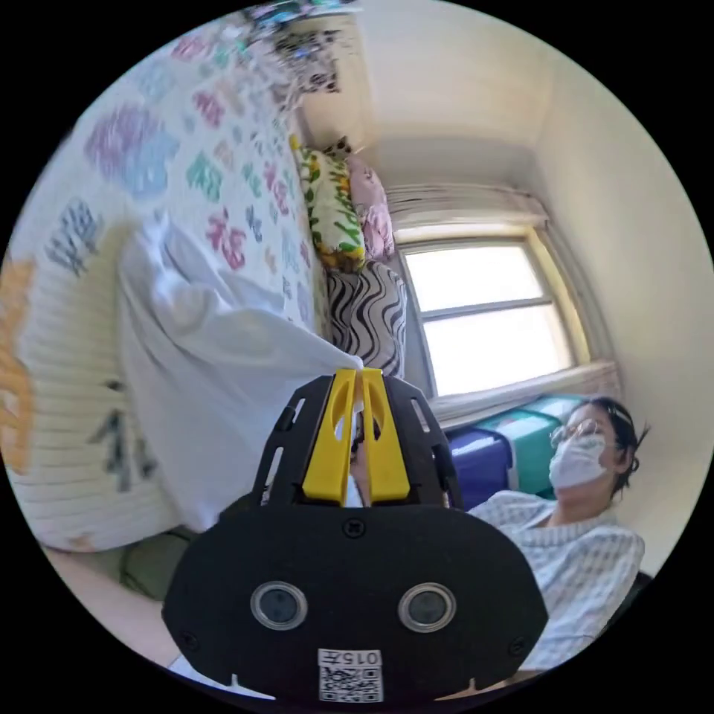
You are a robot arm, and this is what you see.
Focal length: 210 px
[request] Can you tell me which is farther away, point (x=535, y=295) or point (x=241, y=211)?
[reply] point (x=535, y=295)
[request] How far is point (x=499, y=349) located from point (x=349, y=202) in feet?
[reply] 6.0
[request] Seen from the camera, which is farther off, point (x=349, y=202) or point (x=413, y=297)?
[reply] point (x=413, y=297)
[request] Does point (x=218, y=259) lie beyond 0.6 feet of the camera? Reply YES or NO.
[reply] YES
[request] i need the depth for point (x=499, y=349)
I need it in feet.
[reply] 5.8
[request] dist point (x=413, y=297) to point (x=535, y=295) in feet?
[reply] 5.1
[request] Report the depth value at point (x=509, y=465). I need it in feet.
[reply] 2.5
[request] Give the 3D distance separating point (x=218, y=259) and point (x=509, y=465). I need it in feet.
[reply] 4.1
